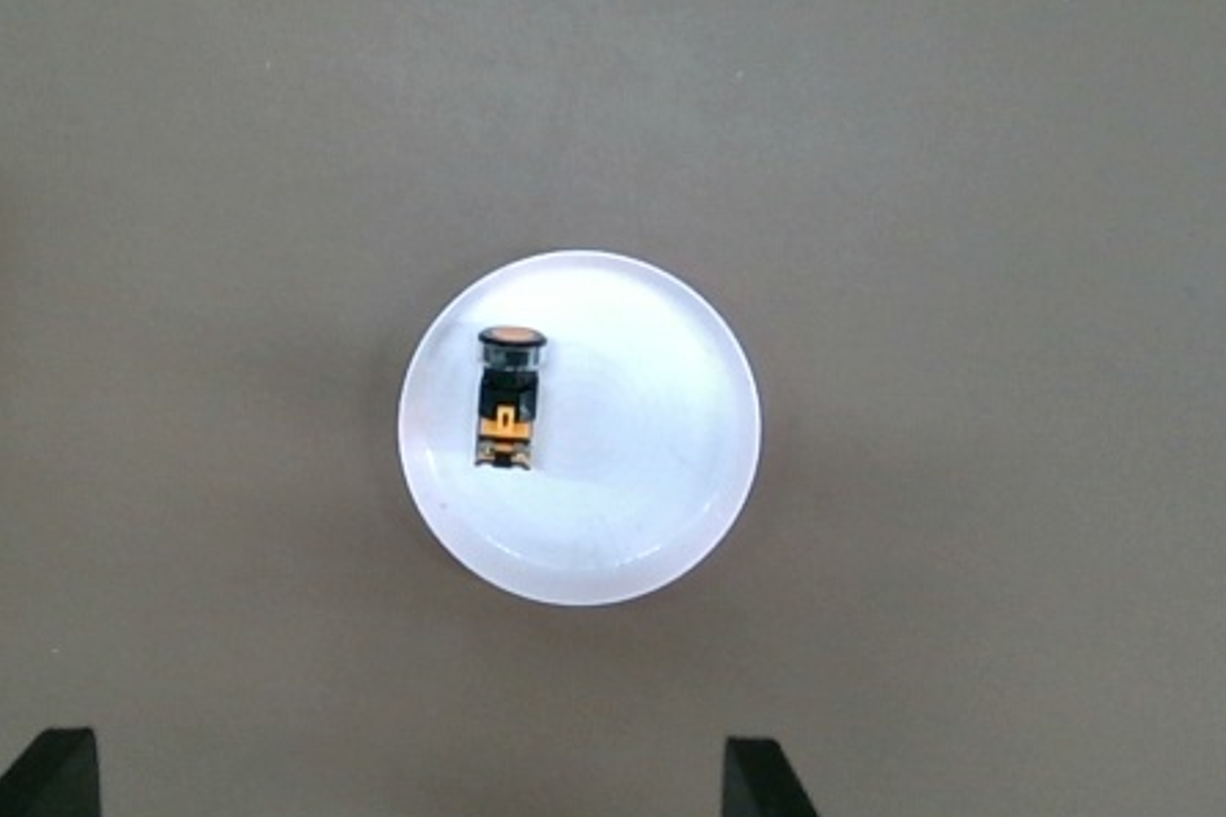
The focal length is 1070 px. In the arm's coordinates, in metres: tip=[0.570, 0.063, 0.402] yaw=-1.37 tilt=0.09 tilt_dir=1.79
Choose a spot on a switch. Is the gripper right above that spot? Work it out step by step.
Switch: pixel (509, 402)
Where the gripper would land: (527, 409)
Gap right in the image ≈ -0.010 m
Gap up in the image ≈ 0.003 m
Image right, in the arm's axes = (cos(yaw), sin(yaw)) = (cos(-1.37), sin(-1.37)) = (0.199, -0.980)
Image up, in the arm's axes = (-sin(yaw), cos(yaw)) = (0.980, 0.199)
Move = gap right × image right + gap up × image up = -0.010 × (0.199, -0.980) + 0.003 × (0.980, 0.199) = (0.001, 0.010) m
Goal = tip + move = (0.570, 0.063) + (0.001, 0.010) = (0.571, 0.073) m
Length of the move = √(0.001² + 0.010²) = 0.010 m
Lined up (within 0.02 m)? 0.010 < 0.02, so yes
